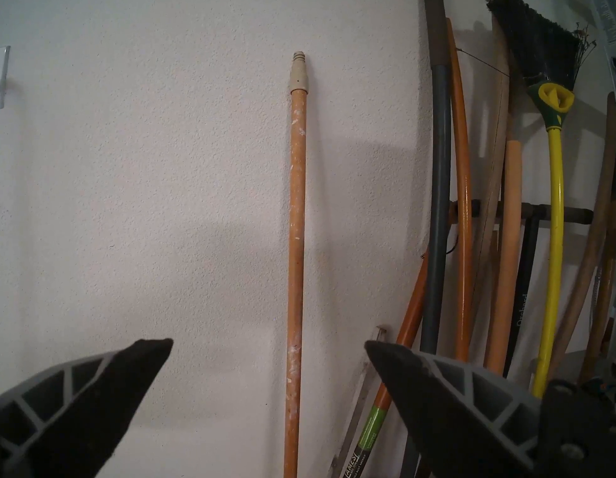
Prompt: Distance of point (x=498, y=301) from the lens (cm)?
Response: I'd estimate 54.6 cm.

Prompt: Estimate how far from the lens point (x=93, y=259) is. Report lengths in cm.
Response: I'd say 47.8 cm.

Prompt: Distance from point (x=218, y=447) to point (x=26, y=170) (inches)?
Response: The distance is about 26.5 in.

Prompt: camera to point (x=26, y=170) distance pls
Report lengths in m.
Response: Point (x=26, y=170) sits about 0.425 m away.

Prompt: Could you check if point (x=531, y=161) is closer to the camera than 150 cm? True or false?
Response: true

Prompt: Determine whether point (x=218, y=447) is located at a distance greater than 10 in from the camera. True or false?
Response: true

